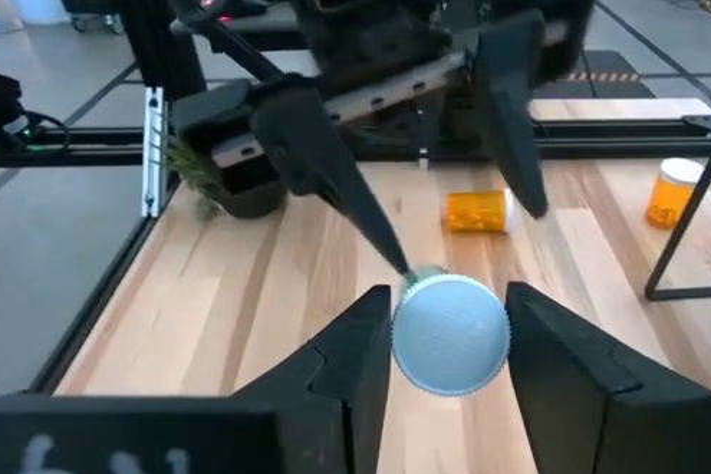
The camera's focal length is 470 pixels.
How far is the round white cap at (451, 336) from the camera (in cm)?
9.4
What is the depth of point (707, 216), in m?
0.526
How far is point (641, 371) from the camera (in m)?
0.064
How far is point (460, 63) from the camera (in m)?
0.206
